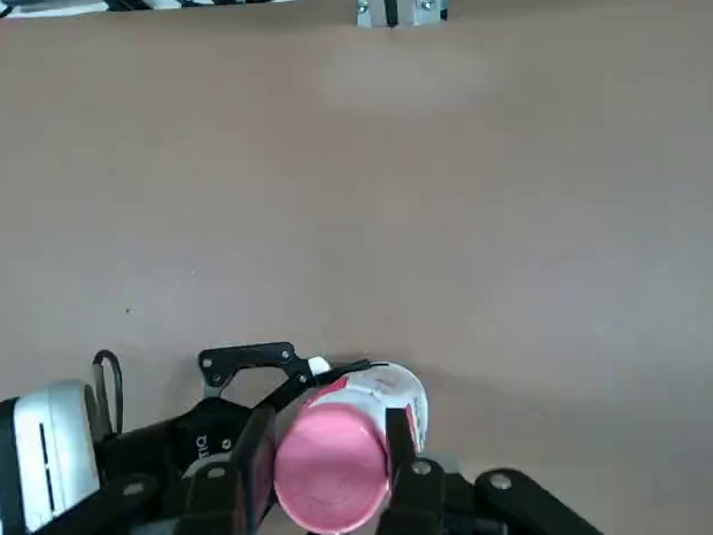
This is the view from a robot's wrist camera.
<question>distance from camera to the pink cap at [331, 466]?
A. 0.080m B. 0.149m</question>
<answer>B</answer>
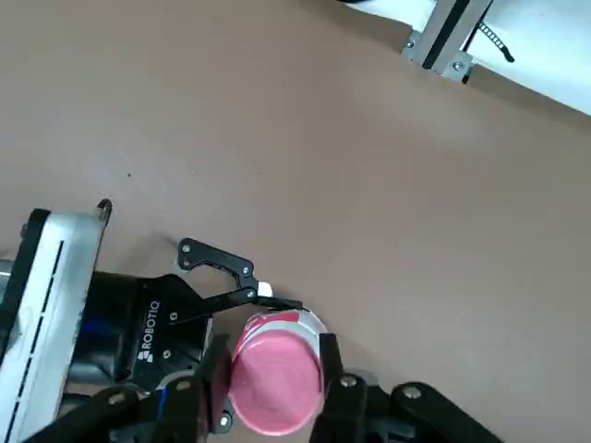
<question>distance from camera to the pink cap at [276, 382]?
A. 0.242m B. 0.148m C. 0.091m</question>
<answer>B</answer>
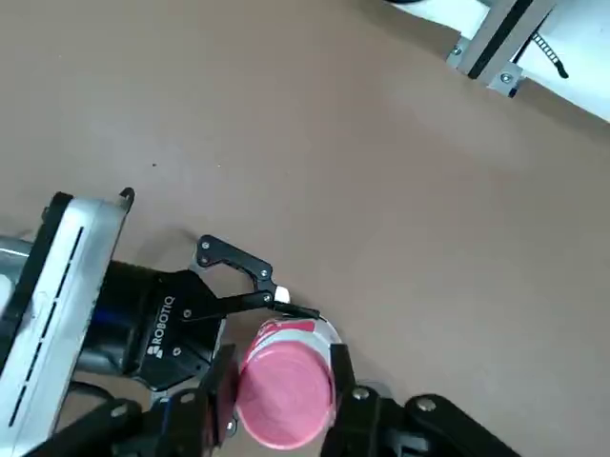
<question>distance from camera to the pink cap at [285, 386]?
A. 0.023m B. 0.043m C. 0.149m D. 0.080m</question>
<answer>C</answer>
